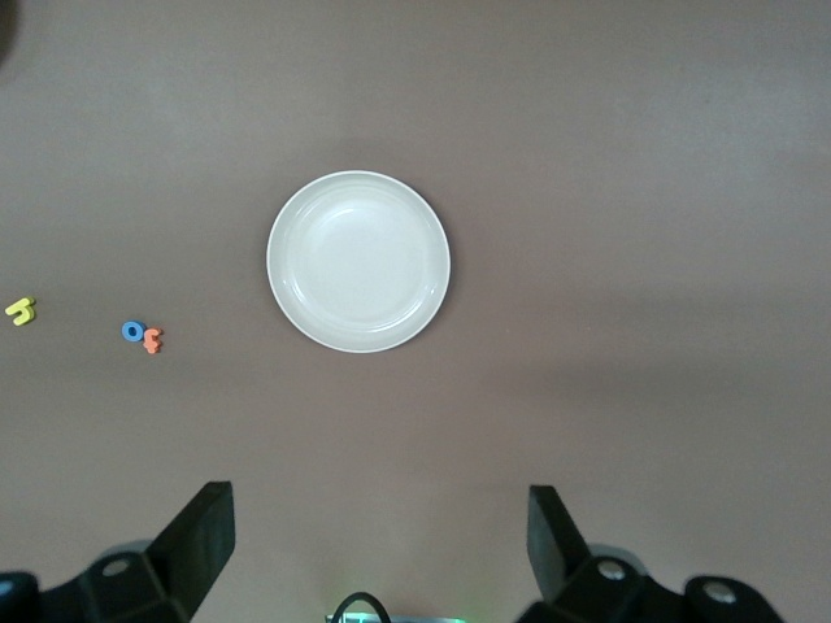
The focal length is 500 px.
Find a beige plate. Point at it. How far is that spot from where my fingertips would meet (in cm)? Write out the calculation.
Where the fingertips would meet: pixel (385, 496), depth ≈ 16.4 cm
Beige plate: pixel (359, 264), depth ≈ 56.4 cm
Ahead = object depth - fingertip depth = 56.4 - 16.4 = 40.0 cm
Right of the fingertips ≈ -5.6 cm
Down from the fingertips ≈ -11.5 cm
Straight-line distance = √(ahead² + right² + down²) = √(40.0² + (-5.6)² + (-11.5)²) = 42.0 cm
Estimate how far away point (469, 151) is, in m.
0.535
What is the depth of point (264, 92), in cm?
52.6
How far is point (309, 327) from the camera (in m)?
0.572
